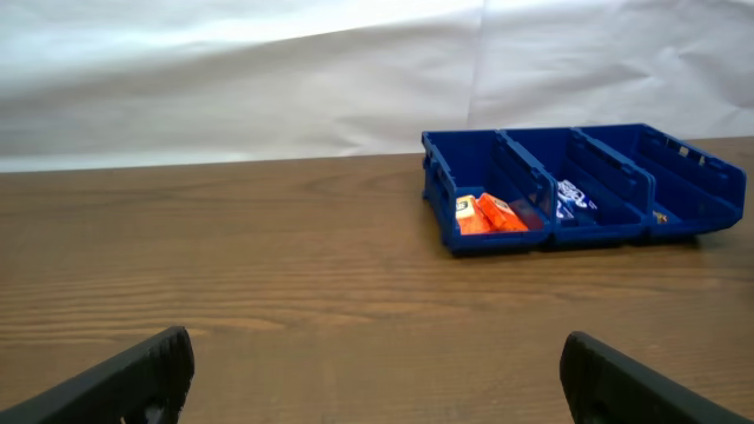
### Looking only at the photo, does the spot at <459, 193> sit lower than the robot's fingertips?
no

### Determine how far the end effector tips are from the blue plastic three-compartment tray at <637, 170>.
15.4 inches

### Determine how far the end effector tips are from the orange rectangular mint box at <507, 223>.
12.6 inches

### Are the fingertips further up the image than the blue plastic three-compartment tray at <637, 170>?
no

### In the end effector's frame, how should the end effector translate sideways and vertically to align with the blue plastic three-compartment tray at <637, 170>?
9.7 inches to the right and 2.2 inches down

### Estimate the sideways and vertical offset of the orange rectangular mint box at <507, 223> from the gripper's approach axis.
4.8 inches to the right and 4.2 inches down

